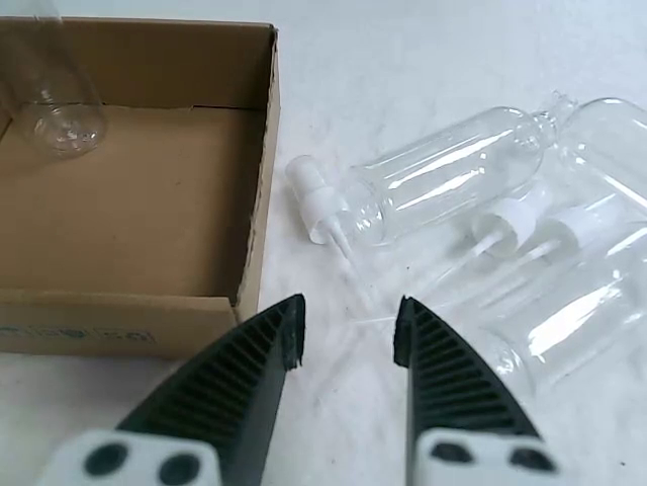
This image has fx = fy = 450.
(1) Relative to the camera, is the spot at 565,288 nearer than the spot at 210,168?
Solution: yes
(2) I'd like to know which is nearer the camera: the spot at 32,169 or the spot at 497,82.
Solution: the spot at 32,169
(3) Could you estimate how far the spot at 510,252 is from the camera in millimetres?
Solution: 214 millimetres
